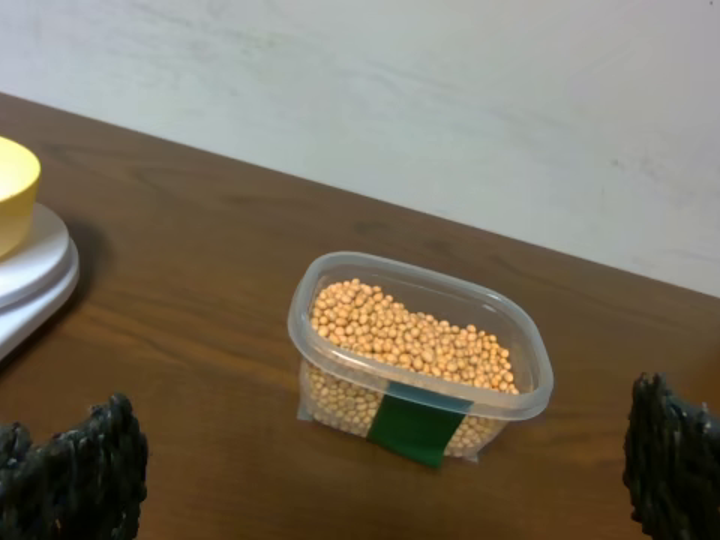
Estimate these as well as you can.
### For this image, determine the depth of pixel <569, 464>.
Approx. 12.7 inches.

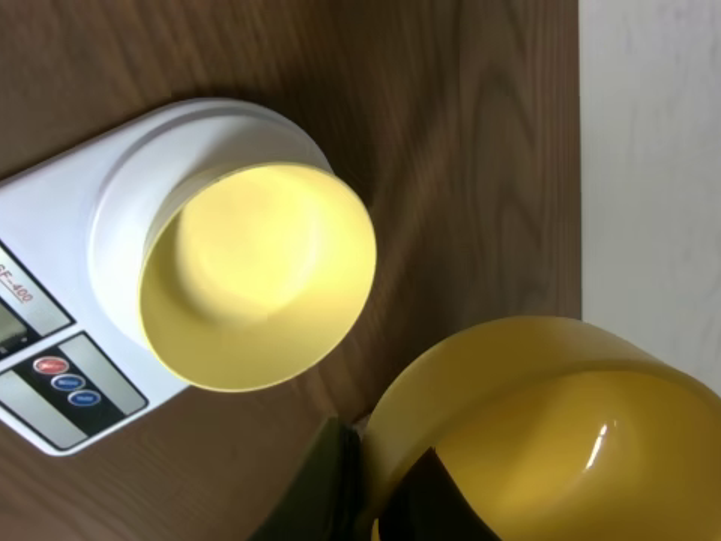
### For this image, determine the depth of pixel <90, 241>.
Approx. 9.0 inches.

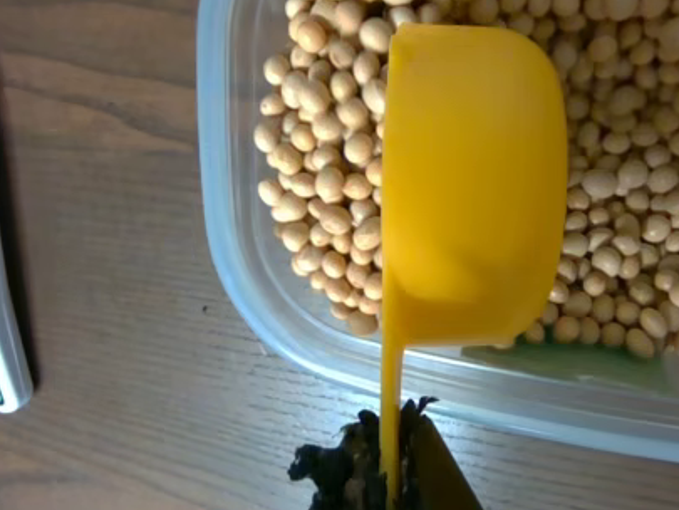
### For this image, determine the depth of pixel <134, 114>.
Approx. 8.5 inches.

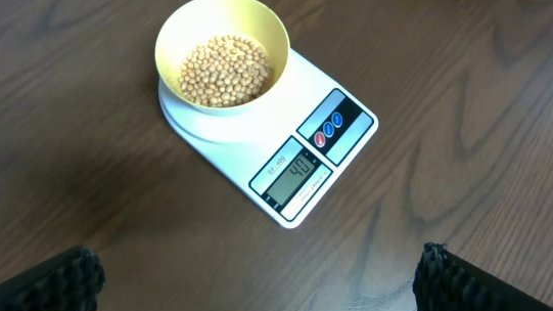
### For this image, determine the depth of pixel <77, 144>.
Approx. 13.4 inches.

